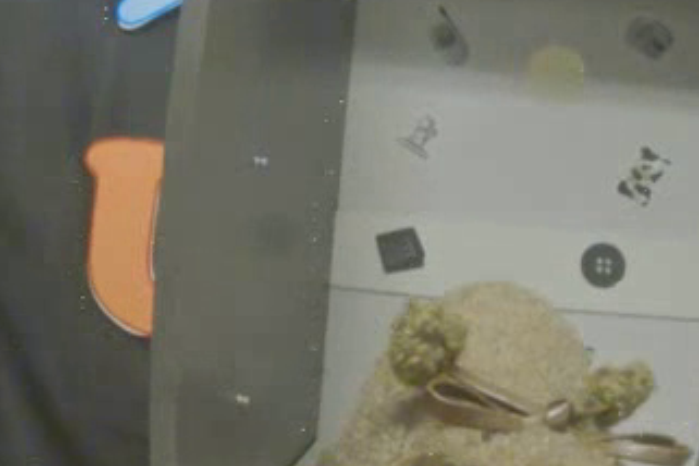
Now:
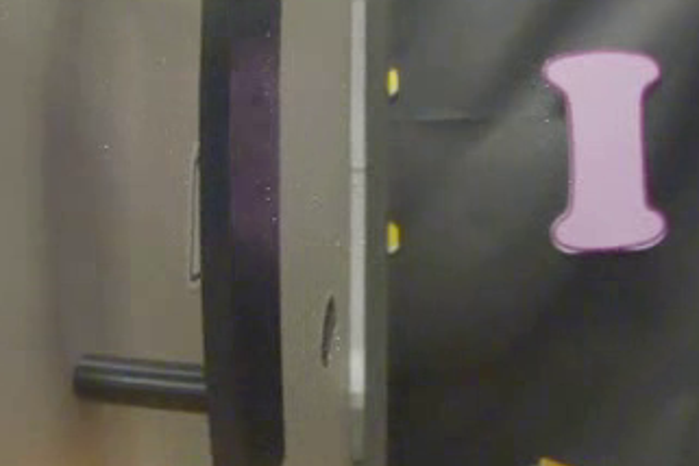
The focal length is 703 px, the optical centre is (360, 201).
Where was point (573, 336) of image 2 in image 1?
out of view
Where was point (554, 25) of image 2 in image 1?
out of view
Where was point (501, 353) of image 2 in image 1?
out of view
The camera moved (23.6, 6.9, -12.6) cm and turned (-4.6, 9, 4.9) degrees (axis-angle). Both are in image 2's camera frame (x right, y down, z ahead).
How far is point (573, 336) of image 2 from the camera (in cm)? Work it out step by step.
In image 1: out of view, so can't triangulate
Depth by eye ≈ 91.7 cm
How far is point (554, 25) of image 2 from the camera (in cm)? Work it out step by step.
In image 1: out of view, so can't triangulate
Depth by eye ≈ 87.9 cm
